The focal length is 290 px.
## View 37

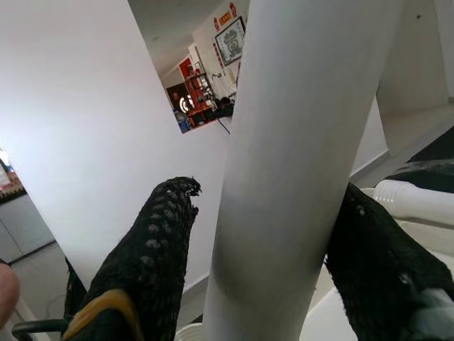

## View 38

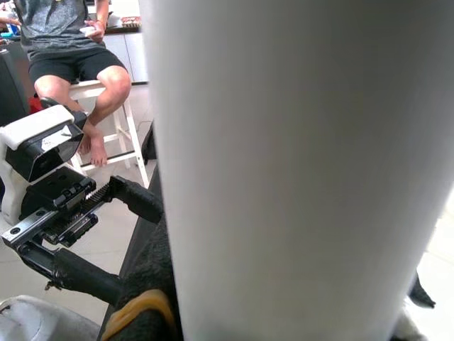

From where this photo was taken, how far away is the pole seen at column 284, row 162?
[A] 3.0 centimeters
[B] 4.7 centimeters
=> B
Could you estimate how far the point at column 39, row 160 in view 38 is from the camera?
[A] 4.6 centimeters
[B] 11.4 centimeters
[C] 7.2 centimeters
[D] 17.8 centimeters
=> D
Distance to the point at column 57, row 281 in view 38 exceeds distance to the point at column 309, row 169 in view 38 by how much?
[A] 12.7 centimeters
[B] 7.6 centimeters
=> A
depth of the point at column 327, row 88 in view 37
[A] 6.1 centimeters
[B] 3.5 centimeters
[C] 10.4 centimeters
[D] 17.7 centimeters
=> A
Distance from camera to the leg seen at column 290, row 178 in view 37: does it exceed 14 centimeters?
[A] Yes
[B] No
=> B
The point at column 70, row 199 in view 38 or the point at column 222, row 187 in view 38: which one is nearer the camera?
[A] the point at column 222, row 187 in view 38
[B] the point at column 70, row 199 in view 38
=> A
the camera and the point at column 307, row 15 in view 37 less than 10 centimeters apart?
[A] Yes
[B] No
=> A
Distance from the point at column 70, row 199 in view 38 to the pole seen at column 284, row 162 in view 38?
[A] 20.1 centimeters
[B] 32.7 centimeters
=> A
